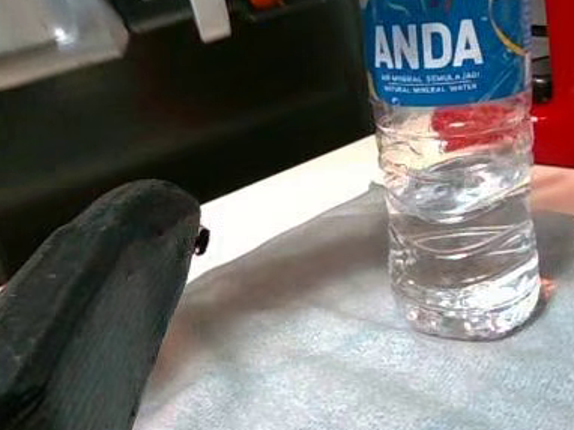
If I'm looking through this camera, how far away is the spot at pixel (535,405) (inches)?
7.1
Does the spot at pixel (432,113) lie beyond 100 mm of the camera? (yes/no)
yes
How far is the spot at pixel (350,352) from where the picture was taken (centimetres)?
22.6
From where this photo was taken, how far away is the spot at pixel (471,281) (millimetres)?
208
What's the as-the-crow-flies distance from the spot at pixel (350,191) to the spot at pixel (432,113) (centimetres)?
20.0
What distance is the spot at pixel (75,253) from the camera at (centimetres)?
7.2
